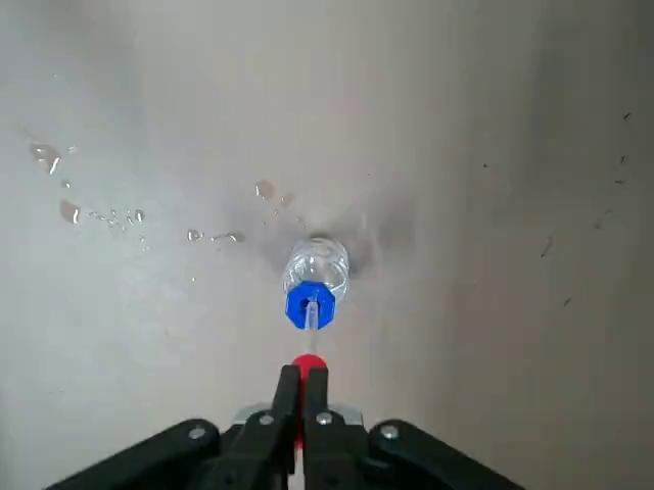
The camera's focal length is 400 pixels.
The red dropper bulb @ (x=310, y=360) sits 6.0 inches from the camera.
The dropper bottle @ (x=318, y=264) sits 12.3 inches from the camera.
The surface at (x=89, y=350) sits 16.6 inches from the camera.
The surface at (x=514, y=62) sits 12.9 inches from the camera.
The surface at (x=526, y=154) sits 13.6 inches from the camera.
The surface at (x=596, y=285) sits 14.6 inches from the camera.
